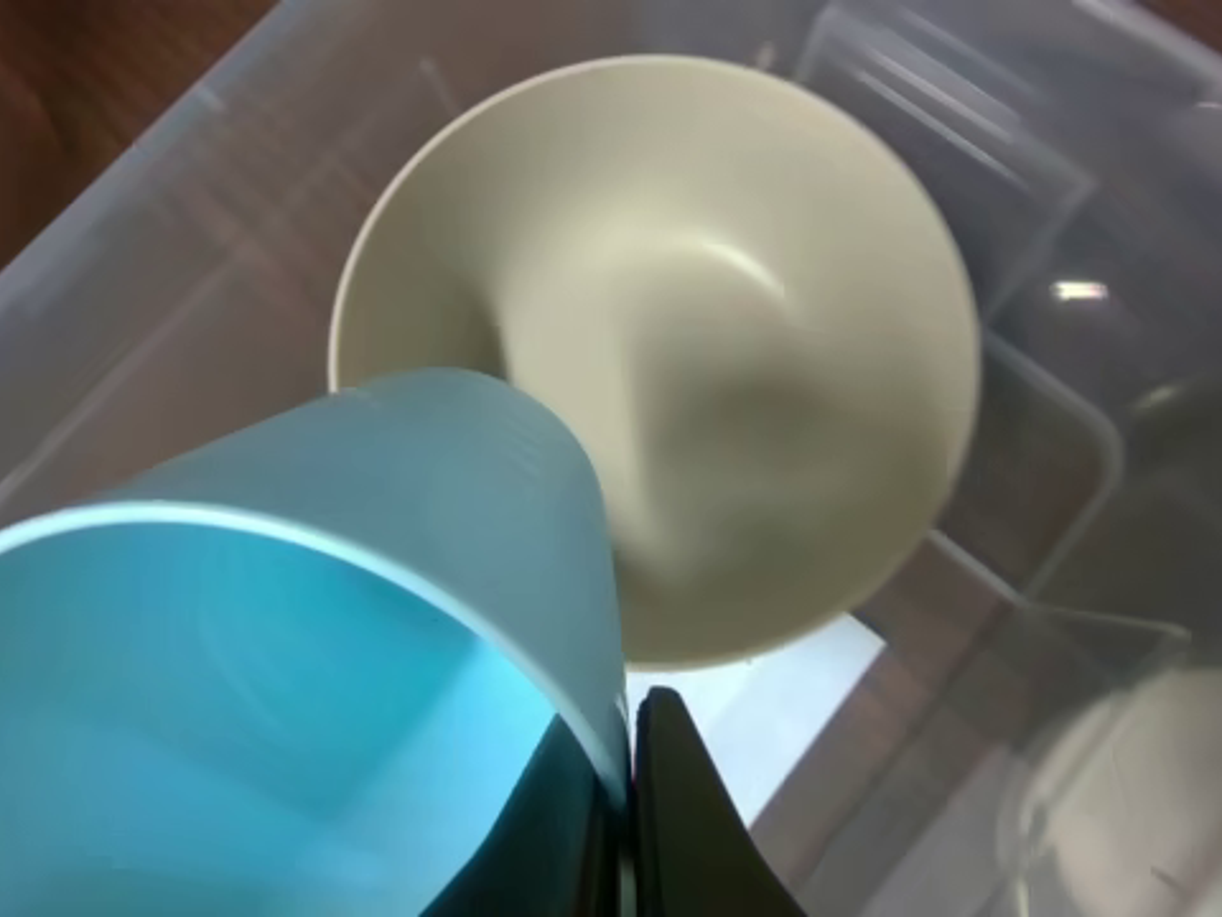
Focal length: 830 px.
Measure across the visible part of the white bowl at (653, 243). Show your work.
Real span ≈ 16.9 cm
Opposite edges: (453, 123), (912, 550)
Span in pixels = sqrt((912 - 453)^2 + (550 - 123)^2) = 627 px
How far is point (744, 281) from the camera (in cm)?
27.3
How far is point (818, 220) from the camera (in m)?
0.244
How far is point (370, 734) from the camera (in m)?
0.145
